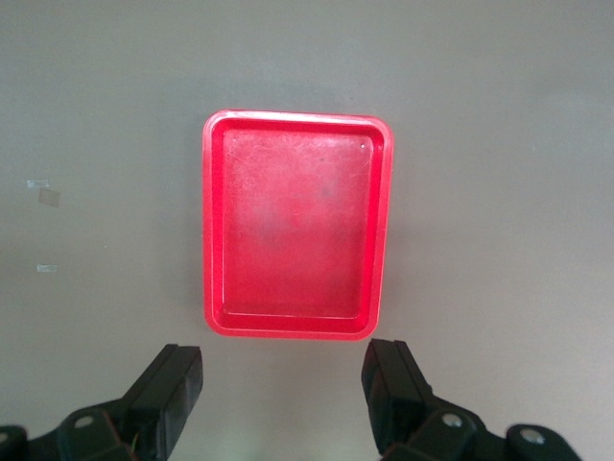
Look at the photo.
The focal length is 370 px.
Query: Would you say point (217, 173) is behind point (121, 431), depth-wise, from the camera's view? (yes/no)
Result: Yes.
Query: depth of point (28, 296)
Give it in millimetres. Just the number.
Result: 585
Query: What's the camera's distance to point (326, 314)? Give it in millimetres. Just the number.
Result: 592
Query: Give the 3D distance separating point (121, 431) and point (380, 107). Give it in millimetres. Just the number.
Result: 502
Query: From where this photo was taken, how far away is point (380, 107)? Give it in millimetres. Just the number.
Result: 535
Query: Tell me how far into the scene point (250, 95) sits, measured from the camera. Give it in millimetres. Just the number.
Result: 530
